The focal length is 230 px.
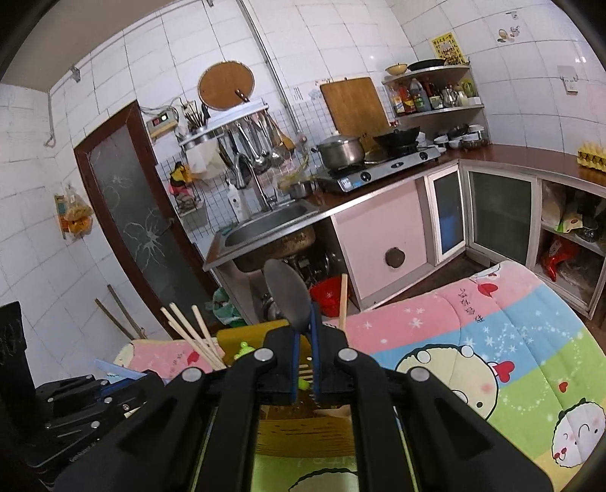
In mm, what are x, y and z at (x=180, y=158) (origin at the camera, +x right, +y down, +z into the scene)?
(-794, -581, 1266)

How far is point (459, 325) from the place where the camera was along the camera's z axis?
27.6 centimetres

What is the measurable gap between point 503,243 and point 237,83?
194.7 cm

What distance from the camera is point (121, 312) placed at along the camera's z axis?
4.687 ft

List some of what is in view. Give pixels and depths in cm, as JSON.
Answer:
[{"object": "grey spoon", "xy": [285, 291], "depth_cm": 11.0}, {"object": "holder", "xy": [242, 335], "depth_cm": 21.7}]

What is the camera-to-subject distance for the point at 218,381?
0.234ft

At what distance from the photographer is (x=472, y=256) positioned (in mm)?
1326

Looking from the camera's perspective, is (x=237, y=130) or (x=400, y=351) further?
(x=237, y=130)

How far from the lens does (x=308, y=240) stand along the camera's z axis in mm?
1145

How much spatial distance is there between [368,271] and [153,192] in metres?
1.452

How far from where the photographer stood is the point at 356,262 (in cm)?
121.1

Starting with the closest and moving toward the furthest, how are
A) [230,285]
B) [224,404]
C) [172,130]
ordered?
[224,404], [230,285], [172,130]

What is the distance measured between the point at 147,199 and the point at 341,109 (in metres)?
1.471

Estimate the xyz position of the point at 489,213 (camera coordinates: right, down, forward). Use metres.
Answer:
(1.119, -0.211, 1.072)

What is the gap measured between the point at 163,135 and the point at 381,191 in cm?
137.1

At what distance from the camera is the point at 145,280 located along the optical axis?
147.1 cm

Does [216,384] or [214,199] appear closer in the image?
[216,384]

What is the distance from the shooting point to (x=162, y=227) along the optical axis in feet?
4.595
